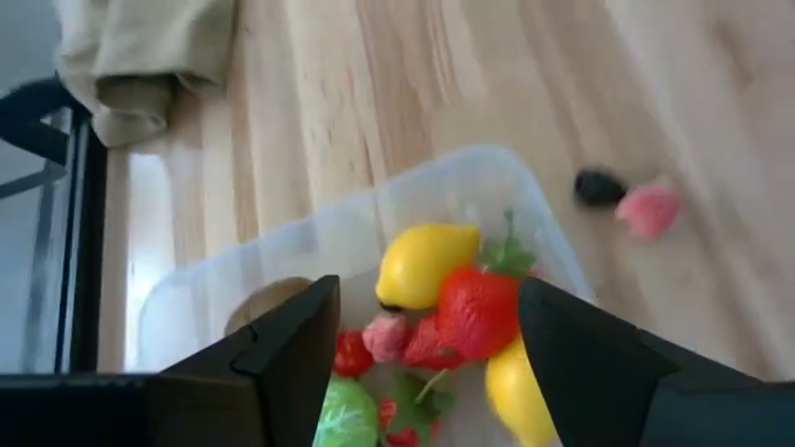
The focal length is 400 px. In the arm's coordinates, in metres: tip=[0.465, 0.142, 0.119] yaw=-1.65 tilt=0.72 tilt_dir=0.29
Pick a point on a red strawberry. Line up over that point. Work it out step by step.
Red strawberry: at (478, 309)
Going straight down, the gripper lands at: (477, 321)
Offset right in the image ≈ 0.001 m
Offset up in the image ≈ 0.005 m
Image right, in the arm's axes = (cos(yaw), sin(yaw)) = (cos(-1.65), sin(-1.65)) = (-0.079, -0.997)
Image up, in the arm's axes = (-sin(yaw), cos(yaw)) = (0.997, -0.079)
Move = offset right · image right + offset up · image up = 0.001 · (-0.079, -0.997) + 0.005 · (0.997, -0.079) = (0.005, -0.001) m
New position = tip + move = (0.465, 0.142) + (0.005, -0.001) = (0.470, 0.141) m
Length of the move = √(0.005² + (-0.001)²) = 0.005 m
Lined up before the move (within 0.02 m)? 0.005 < 0.02, so yes
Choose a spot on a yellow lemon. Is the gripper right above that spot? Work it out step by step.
Yellow lemon: at (424, 263)
Going straight down, the gripper lands at: (477, 321)
Offset right in the image ≈ -0.025 m
Offset up in the image ≈ 0.029 m
Image right, in the arm's axes = (cos(yaw), sin(yaw)) = (cos(-1.65), sin(-1.65)) = (-0.079, -0.997)
Image up, in the arm's axes = (-sin(yaw), cos(yaw)) = (0.997, -0.079)
Move = offset right · image right + offset up · image up = -0.025 · (-0.079, -0.997) + 0.029 · (0.997, -0.079) = (0.031, 0.023) m
New position = tip + move = (0.465, 0.142) + (0.031, 0.023) = (0.496, 0.165) m
Length of the move = √(0.031² + 0.023²) = 0.039 m
Lined up (within 0.02 m)? 0.039 ≥ 0.02, so no
